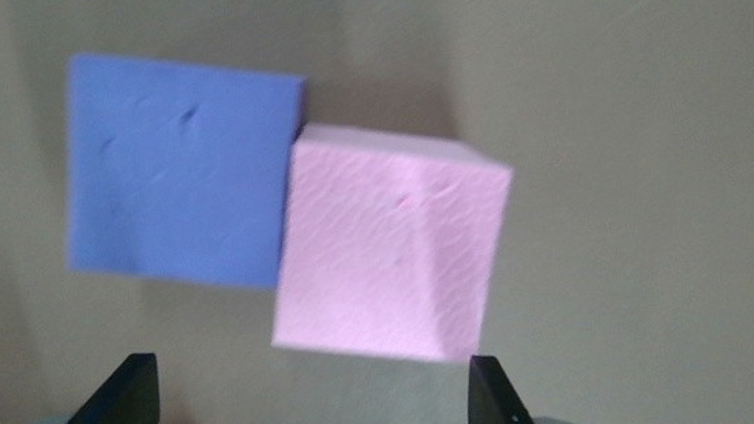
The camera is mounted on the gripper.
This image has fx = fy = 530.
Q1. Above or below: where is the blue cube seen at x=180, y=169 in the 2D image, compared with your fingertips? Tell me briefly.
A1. In the 2D image, the blue cube seen at x=180, y=169 is above the fingertips.

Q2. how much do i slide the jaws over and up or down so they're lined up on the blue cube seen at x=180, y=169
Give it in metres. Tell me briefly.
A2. 0.035 meters to the left and 0.068 meters up.

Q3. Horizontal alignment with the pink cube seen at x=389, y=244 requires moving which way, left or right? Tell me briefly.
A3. Confirmed: right.

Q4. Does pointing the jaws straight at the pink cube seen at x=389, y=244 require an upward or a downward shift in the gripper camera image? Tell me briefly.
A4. Move up in the image.

